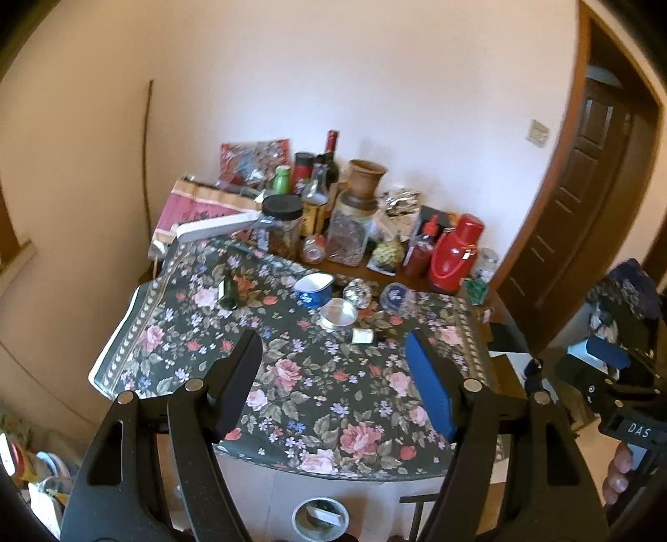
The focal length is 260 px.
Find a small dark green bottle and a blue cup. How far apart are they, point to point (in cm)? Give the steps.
Small dark green bottle: at (228, 292), depth ~ 45.4 cm
Blue cup: at (313, 287), depth ~ 47.9 cm
Gap across the image ~ 16.0 cm
Depth gap = 47.9 - 45.4 = 2.5 cm
Distance = sqrt(gap across the image**2 + depth gap**2) = sqrt(16.0**2 + 2.5**2) = 16.2 cm
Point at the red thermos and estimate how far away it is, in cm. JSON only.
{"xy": [454, 254], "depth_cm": 54.7}
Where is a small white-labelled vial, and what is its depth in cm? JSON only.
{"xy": [361, 335], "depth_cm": 44.3}
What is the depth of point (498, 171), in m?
0.718
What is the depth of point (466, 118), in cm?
63.0
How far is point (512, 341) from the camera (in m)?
1.479
